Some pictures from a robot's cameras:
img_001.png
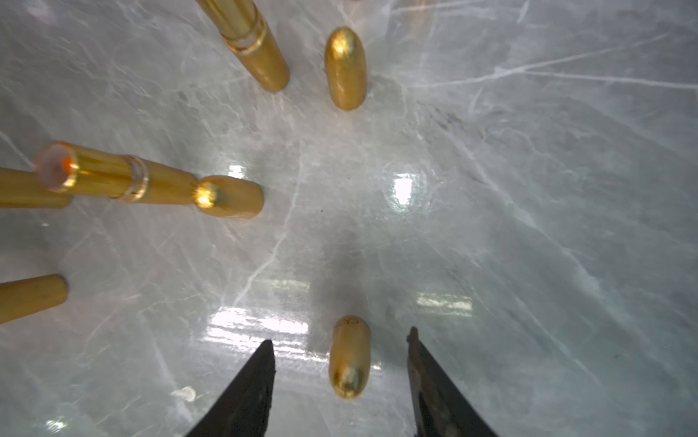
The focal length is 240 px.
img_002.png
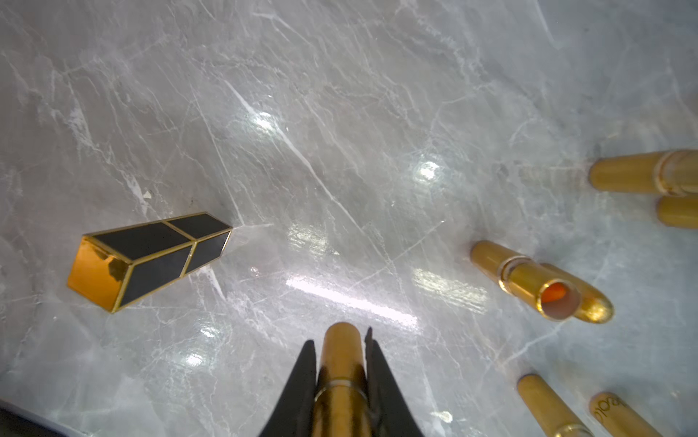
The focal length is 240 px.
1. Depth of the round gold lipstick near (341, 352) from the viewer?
Roughly 9.2 cm.
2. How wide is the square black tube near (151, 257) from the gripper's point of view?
Roughly 3.0 cm.
